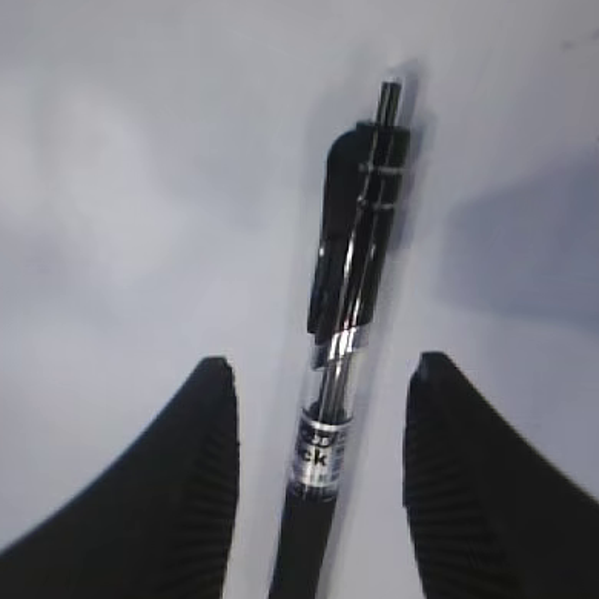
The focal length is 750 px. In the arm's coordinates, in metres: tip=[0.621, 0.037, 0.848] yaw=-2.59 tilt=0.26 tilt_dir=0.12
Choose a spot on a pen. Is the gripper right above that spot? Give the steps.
Pen: pixel (366, 160)
Where the gripper would land: (355, 286)
Offset right in the picture ≈ 0.001 m
Offset up in the picture ≈ 0.026 m
Picture right, in the arm's axes = (cos(yaw), sin(yaw)) = (cos(-2.59), sin(-2.59)) = (-0.852, -0.524)
Picture up, in the arm's axes = (-sin(yaw), cos(yaw)) = (0.524, -0.852)
Move = offset right · picture right + offset up · picture up = 0.001 · (-0.852, -0.524) + 0.026 · (0.524, -0.852) = (0.013, -0.023) m
Goal = tip + move = (0.621, 0.037) + (0.013, -0.023) = (0.634, 0.014) m
Distance to move = √(0.013² + (-0.023)²) = 0.026 m
Lined up (within 0.02 m)? 0.026 ≥ 0.02, so no
